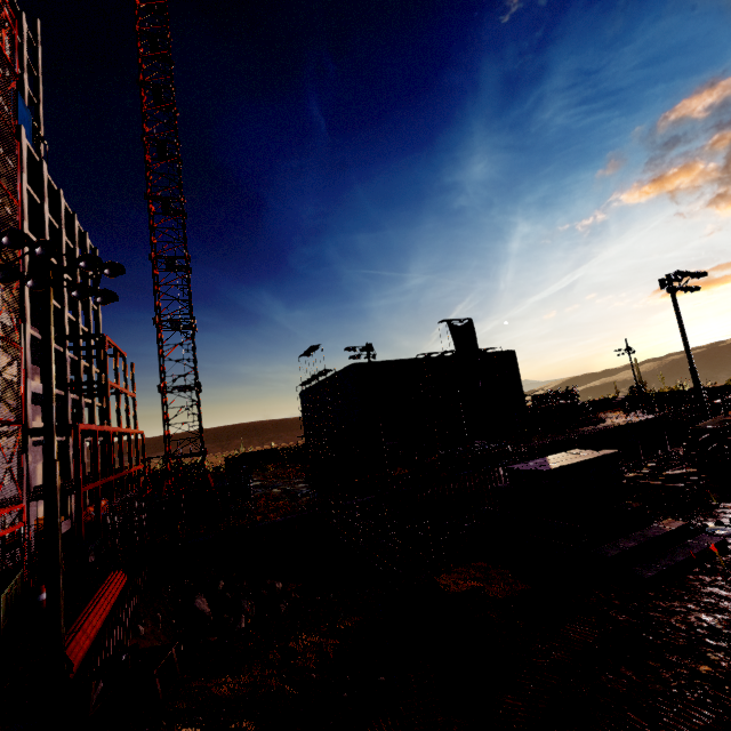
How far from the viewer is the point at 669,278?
2166 cm

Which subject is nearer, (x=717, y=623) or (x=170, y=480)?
(x=717, y=623)

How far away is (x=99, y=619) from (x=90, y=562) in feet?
32.6

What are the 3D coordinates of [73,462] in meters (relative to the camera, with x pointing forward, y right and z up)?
(22.88, -18.26, -6.04)

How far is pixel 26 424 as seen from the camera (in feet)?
82.8

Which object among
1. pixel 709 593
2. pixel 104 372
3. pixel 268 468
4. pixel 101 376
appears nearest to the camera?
pixel 709 593

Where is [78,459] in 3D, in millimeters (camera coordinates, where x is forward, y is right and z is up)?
(23000, -18077, -5930)

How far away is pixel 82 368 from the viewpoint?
37.4 m

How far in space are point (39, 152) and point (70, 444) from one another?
1395 inches

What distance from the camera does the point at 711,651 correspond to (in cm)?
750

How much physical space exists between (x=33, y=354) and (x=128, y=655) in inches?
1404

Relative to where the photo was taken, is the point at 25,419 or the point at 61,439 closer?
the point at 25,419

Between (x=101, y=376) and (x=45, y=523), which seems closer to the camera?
(x=45, y=523)

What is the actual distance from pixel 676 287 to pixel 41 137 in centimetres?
5860

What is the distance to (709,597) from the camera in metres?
9.23

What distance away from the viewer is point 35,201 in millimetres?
30875

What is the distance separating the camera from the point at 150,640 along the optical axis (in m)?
15.8

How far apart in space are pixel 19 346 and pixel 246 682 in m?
20.3

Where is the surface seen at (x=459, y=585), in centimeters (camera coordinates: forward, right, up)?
(1137, 293, -684)

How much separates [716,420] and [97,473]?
37.0 meters

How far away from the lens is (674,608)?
903cm

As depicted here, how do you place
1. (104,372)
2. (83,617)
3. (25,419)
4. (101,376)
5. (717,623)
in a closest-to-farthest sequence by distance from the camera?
(717,623), (83,617), (25,419), (104,372), (101,376)

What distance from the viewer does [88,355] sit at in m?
37.6
